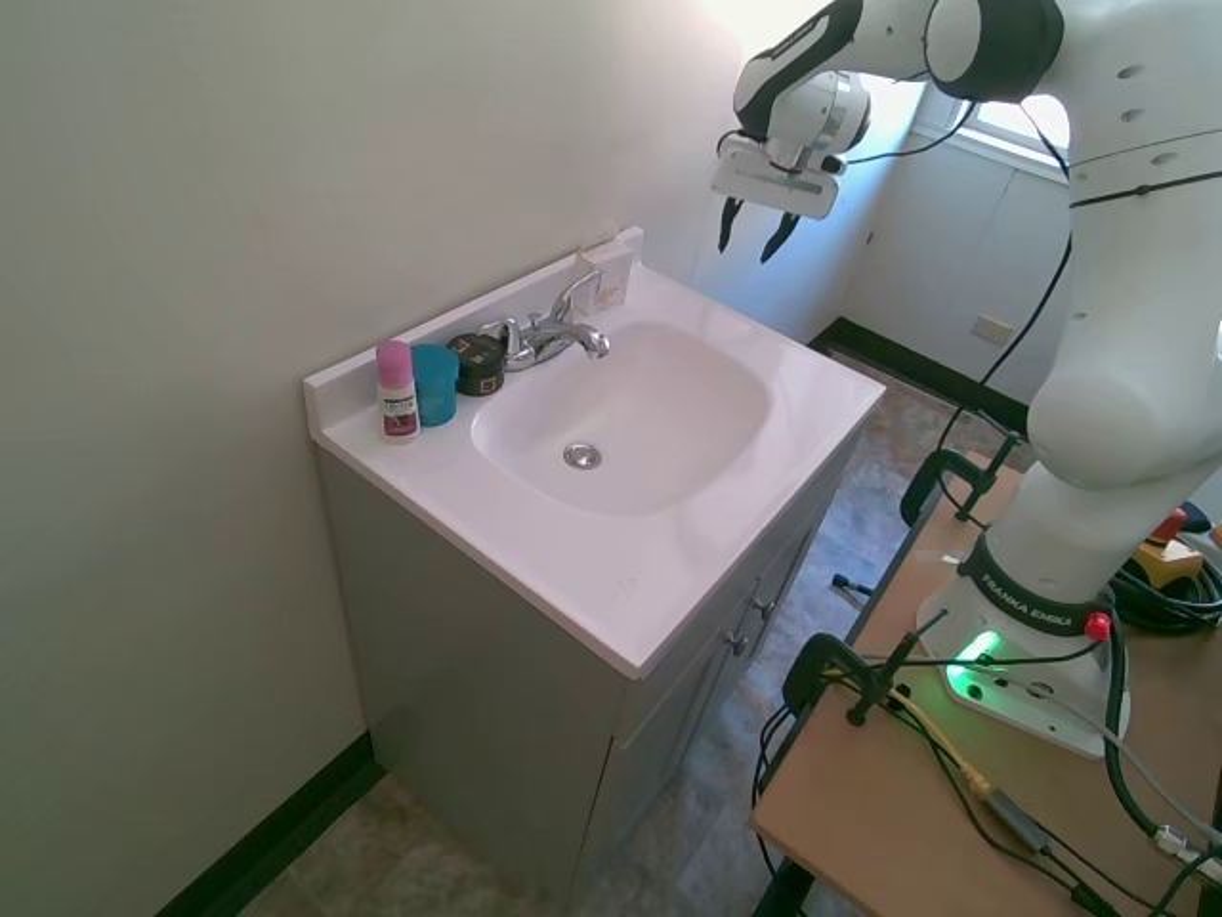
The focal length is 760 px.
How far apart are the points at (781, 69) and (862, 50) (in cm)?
11.7
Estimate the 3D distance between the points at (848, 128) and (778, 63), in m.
0.137
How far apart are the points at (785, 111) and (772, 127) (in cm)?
2.5
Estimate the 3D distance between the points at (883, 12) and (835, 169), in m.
0.351
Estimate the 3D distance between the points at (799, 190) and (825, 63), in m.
0.322
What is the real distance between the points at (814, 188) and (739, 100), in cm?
24.1
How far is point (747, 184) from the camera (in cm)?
114.2
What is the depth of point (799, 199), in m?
1.159
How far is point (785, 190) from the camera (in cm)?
114.8
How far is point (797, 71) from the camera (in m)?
0.862
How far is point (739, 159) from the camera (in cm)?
111.5
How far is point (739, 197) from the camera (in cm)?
115.7
